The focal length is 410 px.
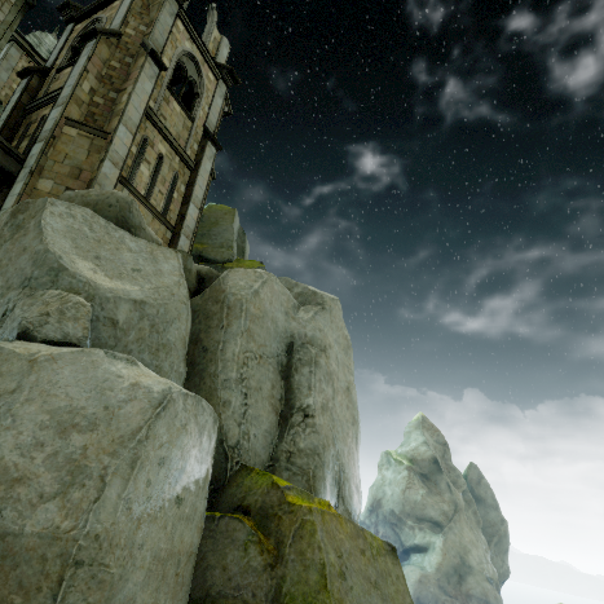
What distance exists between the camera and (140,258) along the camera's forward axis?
10.5m

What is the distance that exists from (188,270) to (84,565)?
9.75 meters

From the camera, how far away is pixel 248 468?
397 inches

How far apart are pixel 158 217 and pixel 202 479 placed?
1239 cm

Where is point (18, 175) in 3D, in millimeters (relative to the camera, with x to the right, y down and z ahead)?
(-9155, -4049, 12900)

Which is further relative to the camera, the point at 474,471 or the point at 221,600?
the point at 474,471

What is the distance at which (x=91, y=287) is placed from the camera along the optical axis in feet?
26.4

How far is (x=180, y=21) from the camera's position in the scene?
19.3m

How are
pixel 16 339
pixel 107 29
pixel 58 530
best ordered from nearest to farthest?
1. pixel 58 530
2. pixel 16 339
3. pixel 107 29

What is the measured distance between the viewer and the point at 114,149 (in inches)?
557

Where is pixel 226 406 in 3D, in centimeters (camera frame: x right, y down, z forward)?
(-205, 284, 1079)

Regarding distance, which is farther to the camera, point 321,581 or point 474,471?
point 474,471

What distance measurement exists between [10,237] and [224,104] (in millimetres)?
17455

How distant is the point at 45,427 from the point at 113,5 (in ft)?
67.9

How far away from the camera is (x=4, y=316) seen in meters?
7.35

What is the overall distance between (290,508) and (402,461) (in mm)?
54614

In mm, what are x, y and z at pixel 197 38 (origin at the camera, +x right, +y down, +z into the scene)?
(-5014, -12252, 20041)

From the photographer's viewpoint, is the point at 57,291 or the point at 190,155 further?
the point at 190,155

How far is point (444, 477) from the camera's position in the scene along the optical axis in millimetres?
54758

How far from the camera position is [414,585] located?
144 feet

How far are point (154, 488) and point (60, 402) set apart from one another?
1736 millimetres

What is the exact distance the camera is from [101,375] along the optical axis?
5827 millimetres

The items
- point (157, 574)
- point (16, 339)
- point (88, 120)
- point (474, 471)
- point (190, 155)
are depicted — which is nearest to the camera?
point (157, 574)
